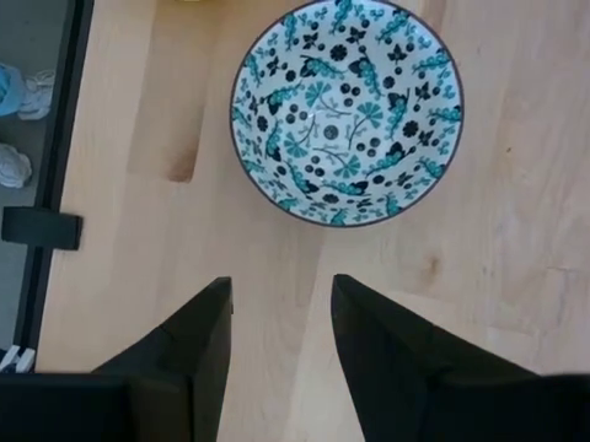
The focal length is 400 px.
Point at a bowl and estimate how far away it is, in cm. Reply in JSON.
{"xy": [346, 102], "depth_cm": 24.9}
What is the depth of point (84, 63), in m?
0.278
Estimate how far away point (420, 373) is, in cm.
6.2
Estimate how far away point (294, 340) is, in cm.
26.9
